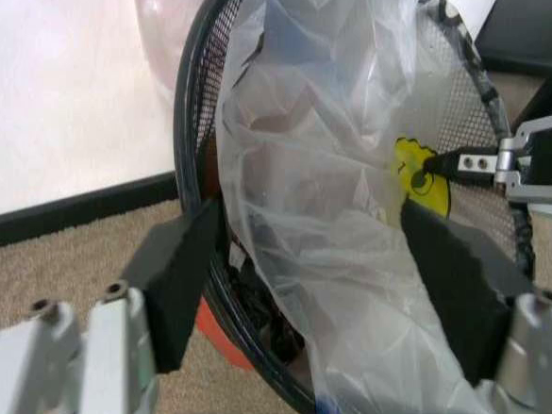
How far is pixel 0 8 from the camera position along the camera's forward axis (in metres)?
0.32

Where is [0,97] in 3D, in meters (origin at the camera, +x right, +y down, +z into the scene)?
(-0.325, -0.097, 0.368)

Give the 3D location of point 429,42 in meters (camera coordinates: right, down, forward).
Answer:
(0.120, -0.096, 0.236)

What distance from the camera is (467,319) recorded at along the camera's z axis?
96mm

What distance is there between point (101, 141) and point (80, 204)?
4.07 inches

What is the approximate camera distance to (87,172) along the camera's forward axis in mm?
473

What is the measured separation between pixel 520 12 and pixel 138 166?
120.5 cm

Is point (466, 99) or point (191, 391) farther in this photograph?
point (191, 391)

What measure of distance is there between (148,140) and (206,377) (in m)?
0.28

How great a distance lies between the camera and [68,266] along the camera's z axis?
491 mm

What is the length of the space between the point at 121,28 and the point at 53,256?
0.30m

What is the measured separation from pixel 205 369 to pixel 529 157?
0.42 meters

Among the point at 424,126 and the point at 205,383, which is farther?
the point at 205,383

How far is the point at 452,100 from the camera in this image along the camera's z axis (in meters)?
0.24

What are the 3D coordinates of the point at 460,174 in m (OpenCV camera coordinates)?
(0.143, -0.019, 0.234)

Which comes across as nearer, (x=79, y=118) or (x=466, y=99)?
(x=466, y=99)

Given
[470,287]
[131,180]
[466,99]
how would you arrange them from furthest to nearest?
1. [131,180]
2. [466,99]
3. [470,287]

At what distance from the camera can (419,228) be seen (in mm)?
127

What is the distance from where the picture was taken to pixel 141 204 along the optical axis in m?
0.55

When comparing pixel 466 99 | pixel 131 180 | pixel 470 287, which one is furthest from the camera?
pixel 131 180

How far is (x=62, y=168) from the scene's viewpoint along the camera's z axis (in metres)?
0.45

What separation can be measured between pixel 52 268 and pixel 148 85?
273mm

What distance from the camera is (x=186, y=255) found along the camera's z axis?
107 mm
